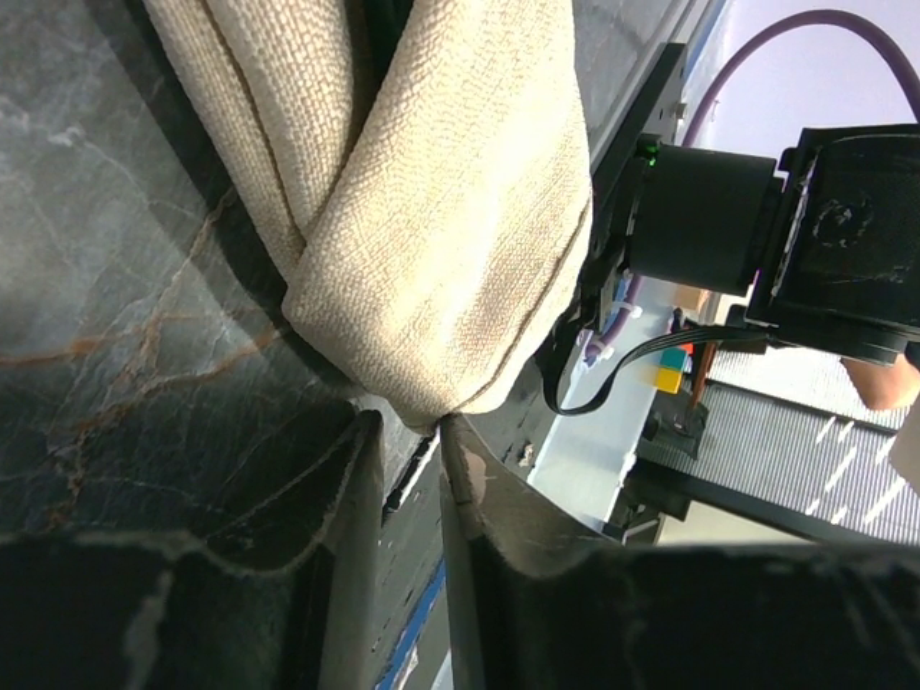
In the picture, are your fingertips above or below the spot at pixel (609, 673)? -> Above
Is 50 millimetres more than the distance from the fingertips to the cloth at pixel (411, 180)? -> No
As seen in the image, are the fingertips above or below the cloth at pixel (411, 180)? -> Below
